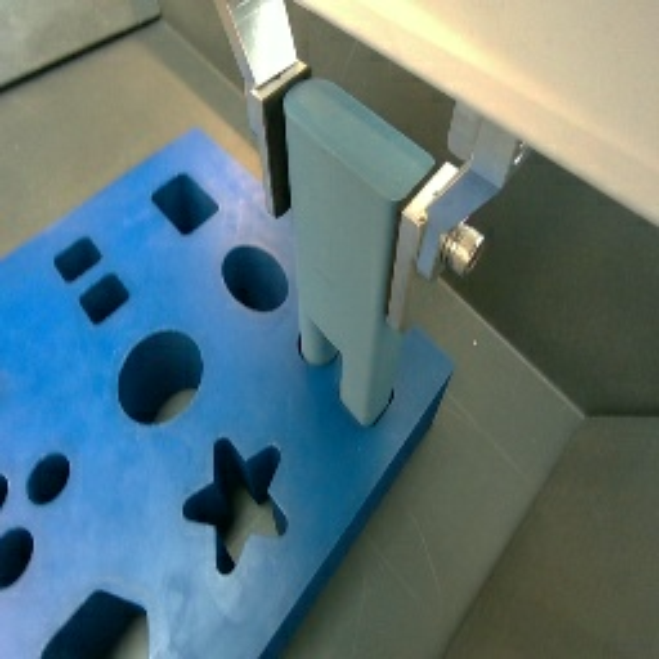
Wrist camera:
(1) depth of point <346, 135>
(A) 0.084 m
(B) 0.118 m
Solution: B
(2) Need depth of point <104, 498> from the camera.
(A) 0.174 m
(B) 0.094 m
Solution: A
(3) What depth does the camera see point <495, 106> at?
(A) 0.043 m
(B) 0.075 m
Solution: B
(4) What's the distance to point <364, 307> from the camera position?
(A) 0.214 m
(B) 0.141 m
(C) 0.093 m
Solution: B
(5) Distance of point <377, 287> relative to point <657, 366>?
(A) 0.196 m
(B) 0.110 m
(C) 0.348 m
Solution: A
(6) Does point <34, 166> fall at a range of less than 0.2 m from the camera?
(A) No
(B) Yes
Solution: A
(7) how far away is point <377, 287> from the camera in this shot
(A) 0.130 m
(B) 0.064 m
(C) 0.032 m
Solution: A
(8) Guess how far point <657, 366> is from the lens.
(A) 0.138 m
(B) 0.085 m
(C) 0.223 m
(D) 0.053 m
Solution: C
